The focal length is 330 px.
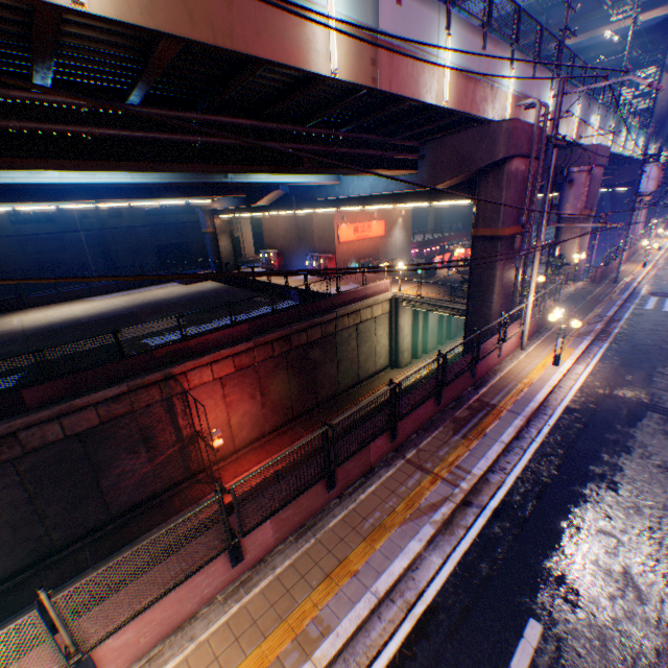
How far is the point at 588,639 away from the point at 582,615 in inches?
14.2

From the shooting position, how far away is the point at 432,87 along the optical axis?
10.5 metres

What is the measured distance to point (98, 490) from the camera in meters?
14.1

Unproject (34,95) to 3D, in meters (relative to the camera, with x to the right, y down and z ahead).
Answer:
(-6.07, -4.84, 6.78)

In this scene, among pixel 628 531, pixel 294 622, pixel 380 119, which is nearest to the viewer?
pixel 294 622

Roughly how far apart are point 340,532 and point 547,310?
14.8 m

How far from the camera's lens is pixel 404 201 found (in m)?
19.0

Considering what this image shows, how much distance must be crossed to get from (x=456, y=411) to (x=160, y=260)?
47.4 meters

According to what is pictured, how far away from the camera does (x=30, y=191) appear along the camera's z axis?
1908 centimetres

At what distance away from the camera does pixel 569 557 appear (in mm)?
6512

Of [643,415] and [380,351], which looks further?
[380,351]

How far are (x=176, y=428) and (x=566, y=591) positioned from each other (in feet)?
50.3

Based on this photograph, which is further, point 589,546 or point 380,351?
point 380,351

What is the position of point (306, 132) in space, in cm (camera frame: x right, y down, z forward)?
(-93, -681, 1126)

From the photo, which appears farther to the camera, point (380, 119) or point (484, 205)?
point (484, 205)

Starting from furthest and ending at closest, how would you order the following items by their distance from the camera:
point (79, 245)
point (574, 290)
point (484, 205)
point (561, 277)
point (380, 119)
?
point (79, 245) > point (561, 277) > point (574, 290) > point (484, 205) > point (380, 119)

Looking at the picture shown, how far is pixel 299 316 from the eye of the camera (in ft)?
65.0

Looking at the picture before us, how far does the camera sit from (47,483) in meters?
12.8

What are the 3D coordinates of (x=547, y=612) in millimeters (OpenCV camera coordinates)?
(3637, 4740, 5691)

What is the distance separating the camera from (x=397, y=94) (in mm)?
9500

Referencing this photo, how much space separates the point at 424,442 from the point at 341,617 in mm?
4964

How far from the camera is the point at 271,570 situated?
6.43 metres

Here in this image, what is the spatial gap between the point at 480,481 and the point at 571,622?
3043 mm
